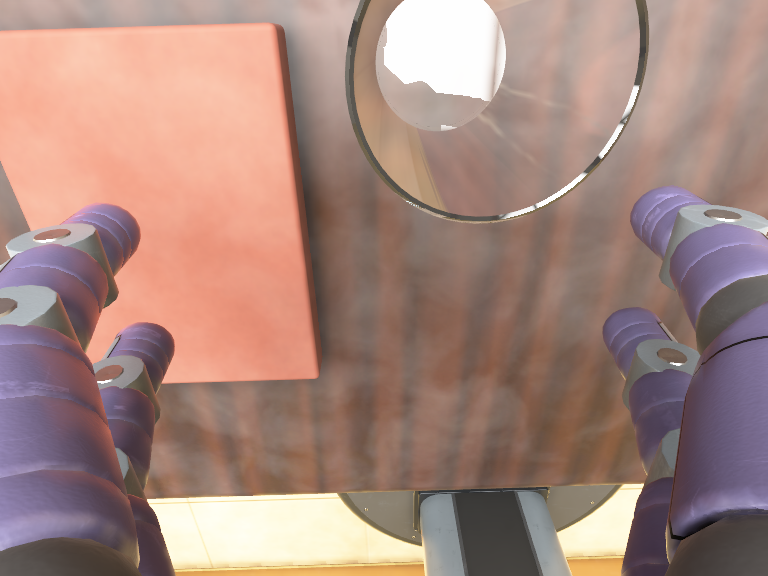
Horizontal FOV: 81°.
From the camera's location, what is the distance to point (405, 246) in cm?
24.4

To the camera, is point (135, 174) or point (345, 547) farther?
point (345, 547)

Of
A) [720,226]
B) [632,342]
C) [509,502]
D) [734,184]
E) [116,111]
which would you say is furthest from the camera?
[509,502]

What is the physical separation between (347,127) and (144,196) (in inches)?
3.92

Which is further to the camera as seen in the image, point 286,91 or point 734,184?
point 734,184

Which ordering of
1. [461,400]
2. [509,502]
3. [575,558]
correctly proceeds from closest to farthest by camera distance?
[461,400] → [509,502] → [575,558]

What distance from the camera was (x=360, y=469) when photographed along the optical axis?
1.083 feet

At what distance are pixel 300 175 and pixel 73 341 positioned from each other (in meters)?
0.154

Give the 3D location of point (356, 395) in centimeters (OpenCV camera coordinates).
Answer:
(-1.8, 7.1, 29.5)

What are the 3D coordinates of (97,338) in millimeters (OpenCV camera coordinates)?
(-156, 28, 244)

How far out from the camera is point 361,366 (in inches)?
11.17

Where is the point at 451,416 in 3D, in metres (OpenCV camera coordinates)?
(0.046, 0.088, 0.306)

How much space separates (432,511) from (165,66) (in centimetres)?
82.2

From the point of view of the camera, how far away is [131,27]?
175mm

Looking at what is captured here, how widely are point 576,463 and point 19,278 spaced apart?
349 mm

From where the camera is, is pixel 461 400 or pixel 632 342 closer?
pixel 632 342

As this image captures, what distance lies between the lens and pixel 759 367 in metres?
0.061

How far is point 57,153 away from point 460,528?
80.0 cm

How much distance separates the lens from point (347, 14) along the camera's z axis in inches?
7.54

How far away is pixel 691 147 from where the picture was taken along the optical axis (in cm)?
22.1

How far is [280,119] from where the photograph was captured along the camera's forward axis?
7.51 inches

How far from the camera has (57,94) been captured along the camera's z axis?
0.185 metres

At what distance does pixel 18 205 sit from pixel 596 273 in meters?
0.311
